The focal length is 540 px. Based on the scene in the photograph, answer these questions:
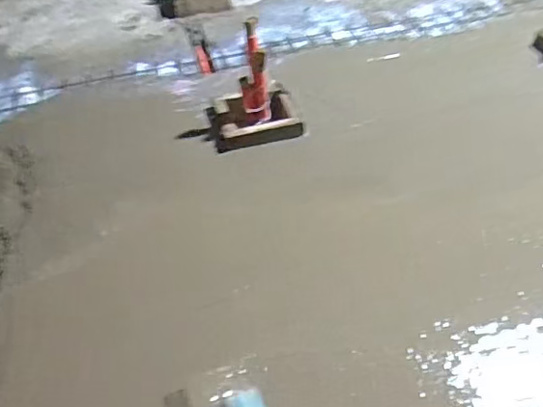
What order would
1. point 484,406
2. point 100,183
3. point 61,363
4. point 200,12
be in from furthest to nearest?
point 200,12, point 100,183, point 61,363, point 484,406

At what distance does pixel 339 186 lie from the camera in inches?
37.89

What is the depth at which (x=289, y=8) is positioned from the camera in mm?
1496

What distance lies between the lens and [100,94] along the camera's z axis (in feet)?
3.819

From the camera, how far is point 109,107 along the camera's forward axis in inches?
43.80

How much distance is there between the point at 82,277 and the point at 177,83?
0.544 m

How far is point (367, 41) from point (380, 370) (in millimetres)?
900

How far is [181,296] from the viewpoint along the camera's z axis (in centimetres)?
80.0

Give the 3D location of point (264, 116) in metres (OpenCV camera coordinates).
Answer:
(-0.014, -0.165, 1.014)

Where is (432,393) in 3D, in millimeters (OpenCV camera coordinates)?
(194, 230, 647)

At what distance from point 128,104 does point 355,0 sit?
752 millimetres

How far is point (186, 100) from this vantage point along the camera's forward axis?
3.657 ft

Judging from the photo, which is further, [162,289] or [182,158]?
[182,158]

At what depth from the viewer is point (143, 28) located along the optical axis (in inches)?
58.28

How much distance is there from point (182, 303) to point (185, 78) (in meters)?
0.608

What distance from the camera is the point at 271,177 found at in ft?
3.145

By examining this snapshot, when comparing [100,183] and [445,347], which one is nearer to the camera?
[445,347]

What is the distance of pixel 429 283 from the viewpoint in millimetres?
778

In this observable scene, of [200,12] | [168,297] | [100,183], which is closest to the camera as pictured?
[168,297]

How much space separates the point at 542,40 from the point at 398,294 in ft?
2.496

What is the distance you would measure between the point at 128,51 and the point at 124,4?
0.306m

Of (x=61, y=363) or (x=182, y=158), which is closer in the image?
(x=61, y=363)

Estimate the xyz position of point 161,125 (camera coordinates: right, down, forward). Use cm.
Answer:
(-21.6, -15.3, 105.7)
